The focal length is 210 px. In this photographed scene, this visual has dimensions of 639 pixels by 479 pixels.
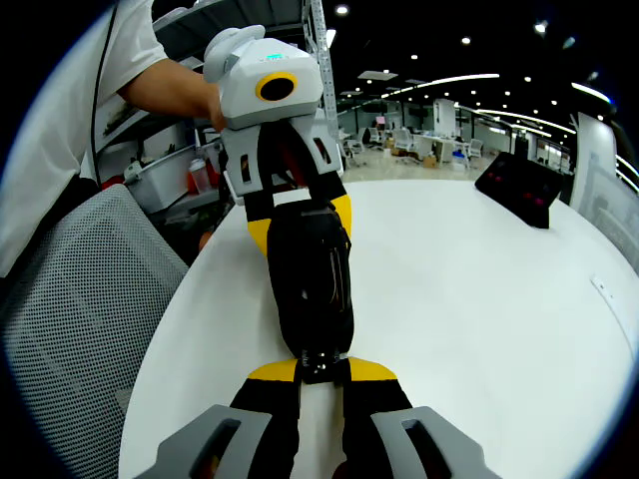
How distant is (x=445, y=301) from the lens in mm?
156

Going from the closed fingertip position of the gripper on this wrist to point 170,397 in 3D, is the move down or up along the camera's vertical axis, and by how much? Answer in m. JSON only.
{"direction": "down", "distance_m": 0.045}

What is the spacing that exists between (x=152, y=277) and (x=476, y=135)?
6385 millimetres

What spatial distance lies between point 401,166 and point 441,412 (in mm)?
4293

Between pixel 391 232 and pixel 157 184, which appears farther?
pixel 157 184

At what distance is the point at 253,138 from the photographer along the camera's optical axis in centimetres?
14.2

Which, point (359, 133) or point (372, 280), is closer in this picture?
point (372, 280)

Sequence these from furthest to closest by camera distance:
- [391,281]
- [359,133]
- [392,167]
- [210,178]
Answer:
[359,133], [392,167], [210,178], [391,281]

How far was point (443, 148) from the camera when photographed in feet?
11.789

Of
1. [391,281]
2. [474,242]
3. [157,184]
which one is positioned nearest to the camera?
[391,281]

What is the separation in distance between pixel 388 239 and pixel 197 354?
0.236 m

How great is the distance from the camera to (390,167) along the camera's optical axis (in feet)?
11.889

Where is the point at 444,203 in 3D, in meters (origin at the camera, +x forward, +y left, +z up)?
(0.337, -0.227, 0.094)

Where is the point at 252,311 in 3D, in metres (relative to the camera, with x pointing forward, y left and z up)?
(0.172, 0.061, -0.051)

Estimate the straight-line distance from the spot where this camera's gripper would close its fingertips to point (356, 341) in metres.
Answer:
0.025

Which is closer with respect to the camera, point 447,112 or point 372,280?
point 372,280

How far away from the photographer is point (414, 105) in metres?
4.314

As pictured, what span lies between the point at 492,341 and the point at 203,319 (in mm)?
247

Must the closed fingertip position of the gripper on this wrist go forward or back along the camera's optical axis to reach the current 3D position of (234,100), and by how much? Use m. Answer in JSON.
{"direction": "back", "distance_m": 0.026}

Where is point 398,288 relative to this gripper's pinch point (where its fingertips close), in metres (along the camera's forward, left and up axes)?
(0.052, -0.064, 0.030)

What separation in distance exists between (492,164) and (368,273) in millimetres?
498

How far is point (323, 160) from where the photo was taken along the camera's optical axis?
0.536 feet

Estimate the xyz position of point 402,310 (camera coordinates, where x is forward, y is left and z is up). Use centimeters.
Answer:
(15.7, -6.5, -4.6)

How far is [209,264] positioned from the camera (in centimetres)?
24.3

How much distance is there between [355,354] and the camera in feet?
0.428

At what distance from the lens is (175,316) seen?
169 mm

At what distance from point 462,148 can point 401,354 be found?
216.25 inches
